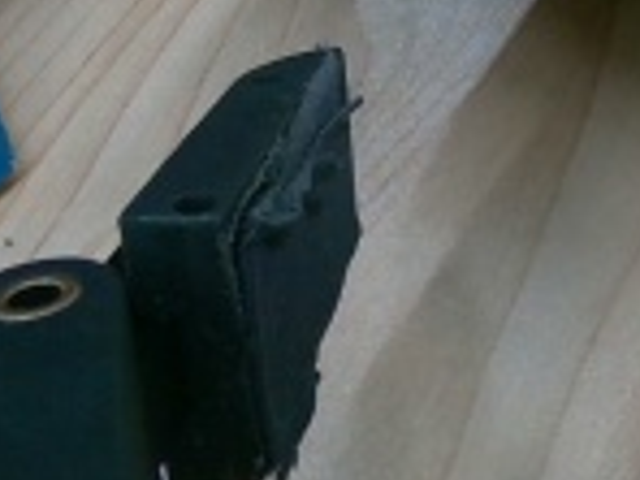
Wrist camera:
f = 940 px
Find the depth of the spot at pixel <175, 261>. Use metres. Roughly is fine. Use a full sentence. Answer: From the viewpoint of this photo, the spot at pixel <175, 261> is 0.07 metres away.
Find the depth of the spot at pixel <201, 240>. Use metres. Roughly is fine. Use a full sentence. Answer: From the viewpoint of this photo, the spot at pixel <201, 240> is 0.07 metres away.
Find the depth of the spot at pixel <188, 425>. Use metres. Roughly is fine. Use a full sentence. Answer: From the viewpoint of this photo, the spot at pixel <188, 425> is 0.08 metres away.
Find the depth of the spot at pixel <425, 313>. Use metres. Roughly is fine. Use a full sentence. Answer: From the viewpoint of this photo, the spot at pixel <425, 313> is 0.12 metres away.
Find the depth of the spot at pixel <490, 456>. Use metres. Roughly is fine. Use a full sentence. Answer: From the viewpoint of this photo, the spot at pixel <490, 456> is 0.11 metres away.
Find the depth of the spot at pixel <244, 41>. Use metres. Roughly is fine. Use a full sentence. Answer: From the viewpoint of this photo, the spot at pixel <244, 41> is 0.14 metres away.
